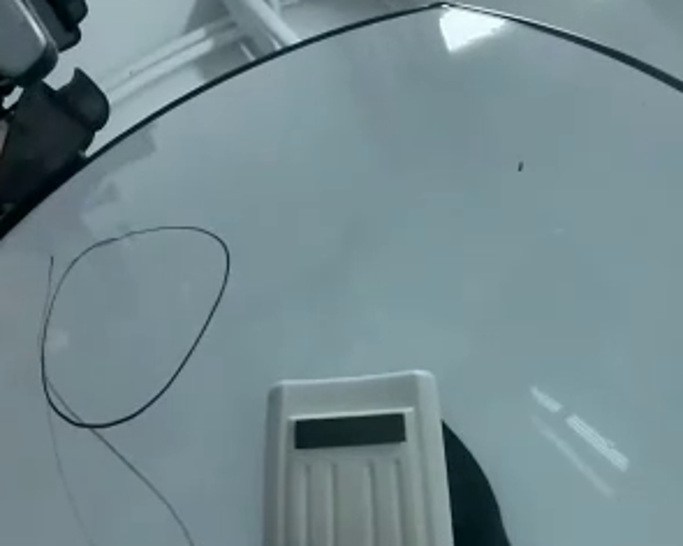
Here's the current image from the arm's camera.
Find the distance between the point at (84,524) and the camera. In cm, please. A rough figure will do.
roughly 12 centimeters
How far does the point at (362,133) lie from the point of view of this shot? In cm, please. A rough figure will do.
roughly 26 centimeters
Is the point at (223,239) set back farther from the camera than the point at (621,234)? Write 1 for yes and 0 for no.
1
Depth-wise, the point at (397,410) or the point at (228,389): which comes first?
the point at (397,410)
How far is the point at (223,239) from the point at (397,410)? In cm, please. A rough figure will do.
roughly 17 centimeters
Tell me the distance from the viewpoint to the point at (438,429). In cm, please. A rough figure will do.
roughly 8 centimeters
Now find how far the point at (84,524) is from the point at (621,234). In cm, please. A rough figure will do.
roughly 30 centimeters
